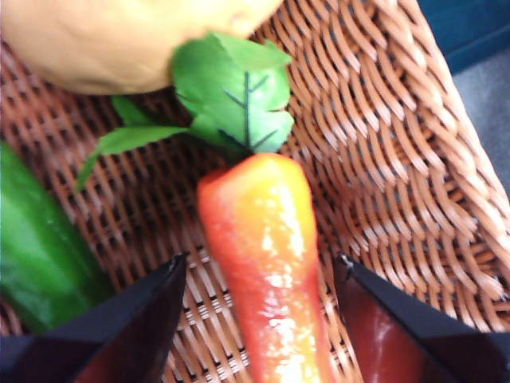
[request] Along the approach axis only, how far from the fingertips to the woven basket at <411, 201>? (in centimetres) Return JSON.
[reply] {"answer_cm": 1.2}
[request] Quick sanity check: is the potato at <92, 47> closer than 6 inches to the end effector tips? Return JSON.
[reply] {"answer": true}
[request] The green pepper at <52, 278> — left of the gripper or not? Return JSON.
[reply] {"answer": true}
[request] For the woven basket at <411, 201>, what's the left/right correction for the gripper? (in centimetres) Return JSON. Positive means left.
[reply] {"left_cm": -5.7}
